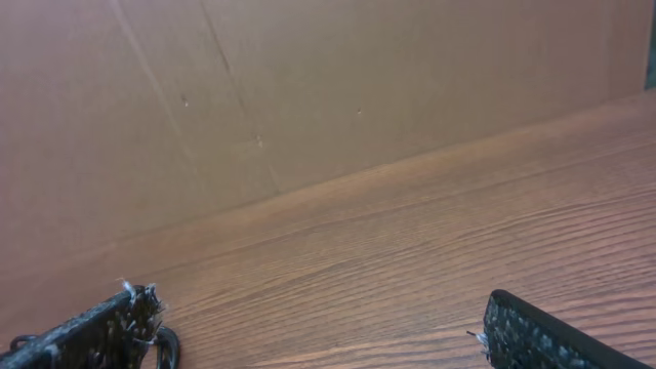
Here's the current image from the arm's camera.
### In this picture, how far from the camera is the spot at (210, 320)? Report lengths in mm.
397 mm

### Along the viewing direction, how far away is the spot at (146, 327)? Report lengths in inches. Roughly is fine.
3 in

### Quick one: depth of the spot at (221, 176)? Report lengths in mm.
653 mm

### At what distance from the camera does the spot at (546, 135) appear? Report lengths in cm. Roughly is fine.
53 cm

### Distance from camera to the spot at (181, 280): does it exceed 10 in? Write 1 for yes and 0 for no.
1

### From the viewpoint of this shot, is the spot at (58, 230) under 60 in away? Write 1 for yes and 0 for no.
1

